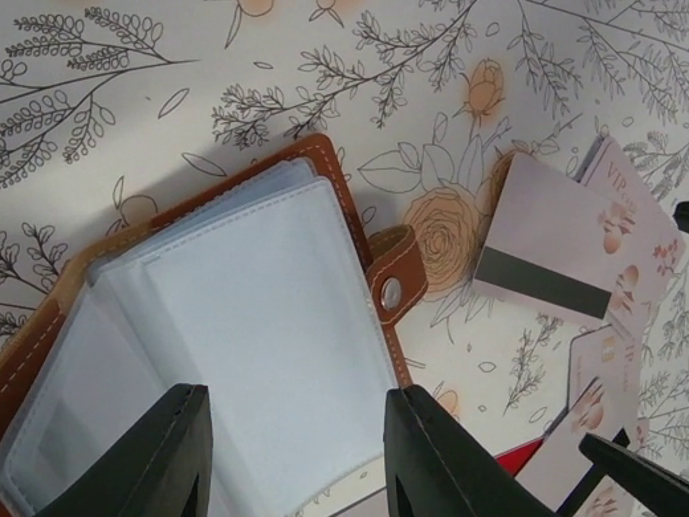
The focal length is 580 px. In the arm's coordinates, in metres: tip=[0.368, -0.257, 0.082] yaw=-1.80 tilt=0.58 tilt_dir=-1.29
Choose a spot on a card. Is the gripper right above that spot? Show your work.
Card: pixel (546, 268)
Spot straight below the gripper: (187, 314)
Offset right in the picture ≈ 0.153 m
Offset up in the picture ≈ -0.013 m (measured in the arm's xy plane; from this camera angle, the point appears above the landing spot)
Picture right, in the arm's axes = (cos(yaw), sin(yaw)) = (cos(-1.80), sin(-1.80)) = (-0.227, -0.974)
Picture up, in the arm's axes = (-sin(yaw), cos(yaw)) = (0.974, -0.227)
Move = offset right × picture right + offset up × picture up = 0.153 × (-0.227, -0.974) + (-0.013) × (0.974, -0.227) = (-0.047, -0.146) m
Goal = tip + move = (0.368, -0.257) + (-0.047, -0.146) = (0.321, -0.403) m
Length of the move = √((-0.047)² + (-0.146)²) = 0.153 m
Lined up (within 0.02 m)? 0.153 ≥ 0.02, so no
